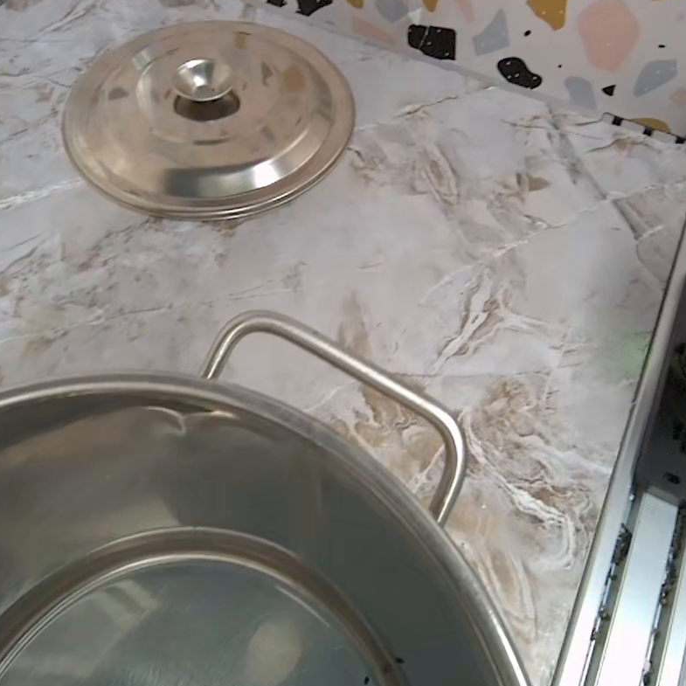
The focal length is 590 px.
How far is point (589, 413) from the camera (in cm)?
40.4
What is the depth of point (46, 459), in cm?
23.2
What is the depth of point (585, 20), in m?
0.563
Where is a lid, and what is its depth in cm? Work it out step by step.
Position in the image: (208, 116)
Opposite edges: (64, 120), (354, 120)
Apparent size = 354 - 64 = 290 px
Real size ≈ 25.9 cm
Depth = focal length * real size / apparent size = 590 * 25.9 / 290 = 52.7 cm
